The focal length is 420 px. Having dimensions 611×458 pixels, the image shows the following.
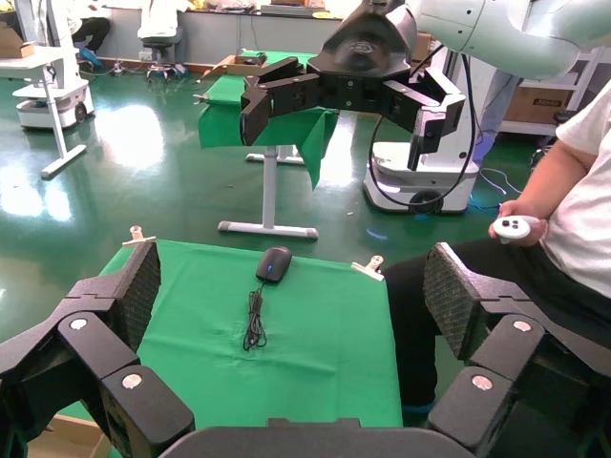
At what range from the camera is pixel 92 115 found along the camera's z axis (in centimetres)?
299.7

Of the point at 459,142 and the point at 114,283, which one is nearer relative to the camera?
the point at 114,283

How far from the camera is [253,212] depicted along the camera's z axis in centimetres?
207.6

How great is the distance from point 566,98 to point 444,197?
1745mm

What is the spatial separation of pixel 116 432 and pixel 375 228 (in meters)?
2.023

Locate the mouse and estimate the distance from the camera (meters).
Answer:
(274, 264), 0.822 meters

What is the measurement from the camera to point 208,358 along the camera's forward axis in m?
0.650

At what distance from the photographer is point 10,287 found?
1443 mm

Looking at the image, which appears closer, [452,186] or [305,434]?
[305,434]

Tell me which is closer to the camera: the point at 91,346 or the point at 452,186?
the point at 91,346

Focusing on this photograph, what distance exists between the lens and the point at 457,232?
213.6 cm

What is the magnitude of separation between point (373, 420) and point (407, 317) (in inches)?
9.33

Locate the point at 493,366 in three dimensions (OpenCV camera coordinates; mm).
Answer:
(40, 30, 92)

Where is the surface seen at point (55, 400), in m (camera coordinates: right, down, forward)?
(-0.061, 0.042, 0.095)

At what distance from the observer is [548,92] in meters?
3.150

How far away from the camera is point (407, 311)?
78.6 centimetres

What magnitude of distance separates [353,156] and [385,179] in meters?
0.597

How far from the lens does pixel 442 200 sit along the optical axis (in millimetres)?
2231

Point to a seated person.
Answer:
(606, 219)
